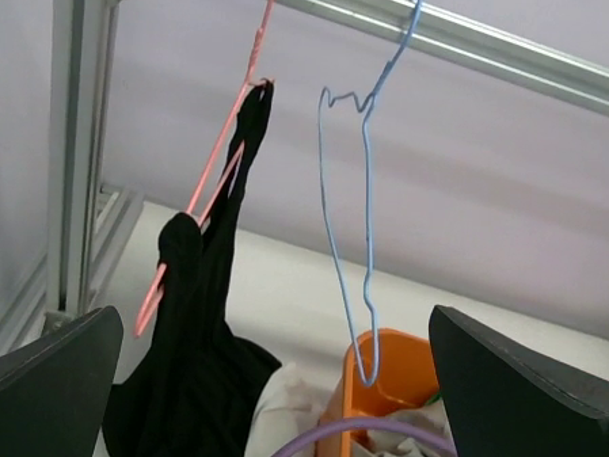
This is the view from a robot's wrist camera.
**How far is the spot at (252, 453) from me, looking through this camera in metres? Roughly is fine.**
0.58 m

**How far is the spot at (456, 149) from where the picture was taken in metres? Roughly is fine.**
0.88 m

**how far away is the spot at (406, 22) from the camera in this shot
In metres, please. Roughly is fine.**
0.41 m

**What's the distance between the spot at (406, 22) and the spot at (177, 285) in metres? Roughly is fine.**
0.26 m

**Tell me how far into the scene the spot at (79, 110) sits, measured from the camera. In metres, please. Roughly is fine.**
0.45 m

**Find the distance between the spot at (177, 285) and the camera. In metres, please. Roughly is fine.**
0.40 m

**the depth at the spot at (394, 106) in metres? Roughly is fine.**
0.84 m

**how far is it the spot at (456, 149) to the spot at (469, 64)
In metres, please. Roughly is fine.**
0.47 m

